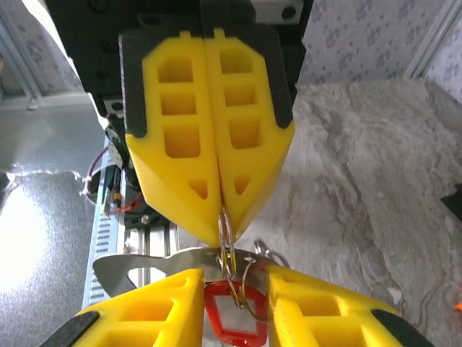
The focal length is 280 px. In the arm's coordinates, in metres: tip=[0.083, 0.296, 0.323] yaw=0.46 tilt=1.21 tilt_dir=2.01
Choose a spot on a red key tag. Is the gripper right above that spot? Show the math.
Red key tag: pixel (236, 336)
Going straight down, the gripper lands at: (235, 280)
Error right in the picture ≈ 0.001 m
Error up in the picture ≈ -0.008 m
Picture right, in the arm's axes = (cos(yaw), sin(yaw)) = (cos(0.46), sin(0.46)) = (0.896, 0.444)
Picture up, in the arm's axes = (-sin(yaw), cos(yaw)) = (-0.444, 0.896)
Move = error right · picture right + error up · picture up = 0.001 · (0.896, 0.444) + (-0.008) · (-0.444, 0.896) = (0.004, -0.007) m
Target = tip + move = (0.083, 0.296) + (0.004, -0.007) = (0.087, 0.289) m
Distance to move = √(0.004² + (-0.007)²) = 0.008 m
Lined up (within 0.02 m)? 0.008 < 0.02, so yes
